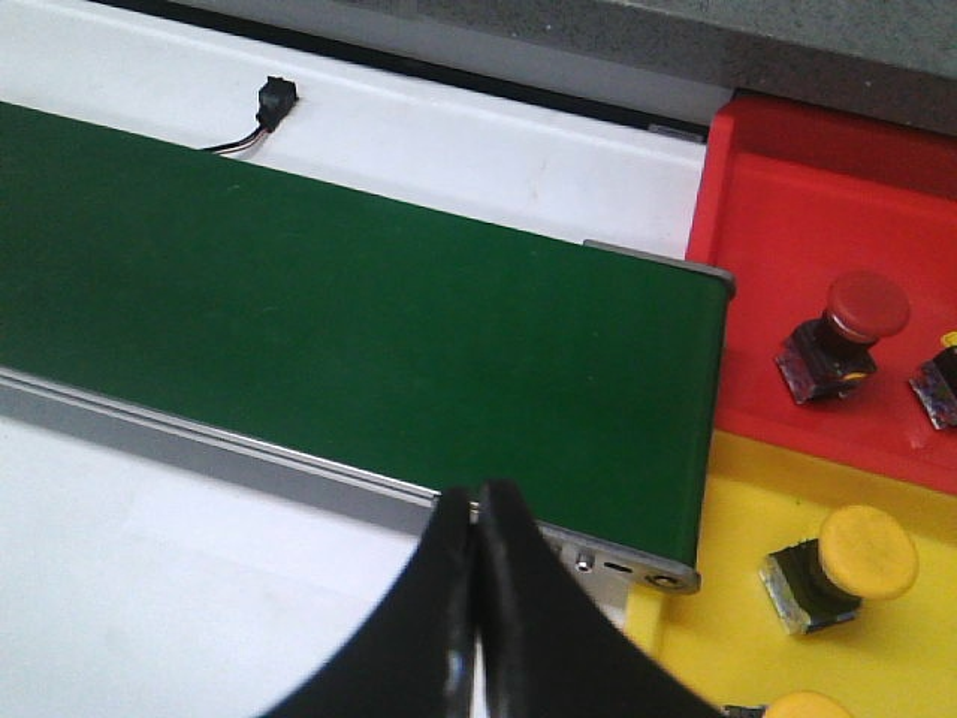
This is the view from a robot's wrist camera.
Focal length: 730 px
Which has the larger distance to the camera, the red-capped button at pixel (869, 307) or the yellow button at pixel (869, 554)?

The red-capped button

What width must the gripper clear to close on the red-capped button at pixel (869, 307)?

3.7cm

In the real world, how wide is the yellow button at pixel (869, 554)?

3.7cm

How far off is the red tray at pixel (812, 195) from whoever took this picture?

49.0cm

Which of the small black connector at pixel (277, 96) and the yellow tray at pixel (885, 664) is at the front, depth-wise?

The yellow tray

